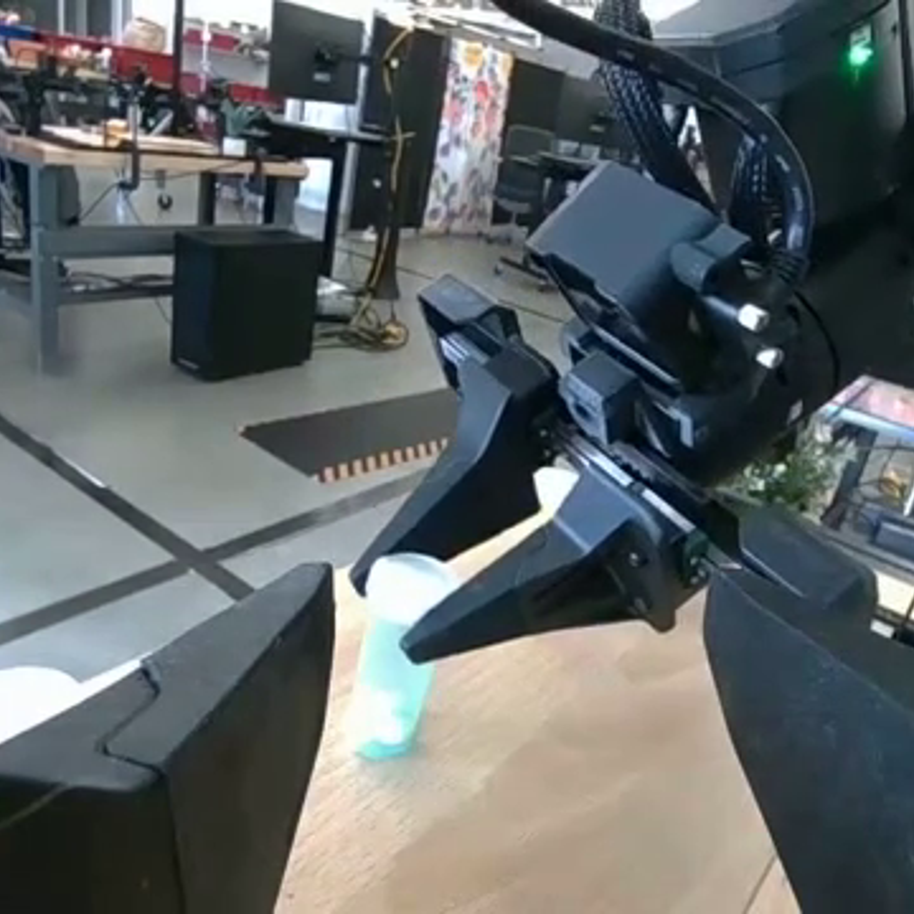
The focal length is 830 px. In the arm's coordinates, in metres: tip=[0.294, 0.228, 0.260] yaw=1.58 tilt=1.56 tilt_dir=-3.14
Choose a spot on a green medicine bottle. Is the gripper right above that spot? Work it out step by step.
Green medicine bottle: pixel (387, 666)
Where the gripper would land: below the picture
Gap right in the picture ≈ -0.019 m
Gap up in the picture ≈ 0.114 m
Picture right, in the arm's axes = (cos(yaw), sin(yaw)) = (cos(1.58), sin(1.58)) = (-0.009, 1.000)
Picture up, in the arm's axes = (-sin(yaw), cos(yaw)) = (-1.000, -0.009)
Move = gap right * picture right + gap up * picture up = -0.019 * (-0.009, 1.000) + 0.114 * (-1.000, -0.009) = (-0.114, -0.020) m
Goal = tip + move = (0.294, 0.228) + (-0.114, -0.020) = (0.180, 0.208) m
Distance to move = sqrt((-0.114)^2 + (-0.020)^2) = 0.116 m
Lined up (within 0.02 m)? 0.116 >= 0.02, so no
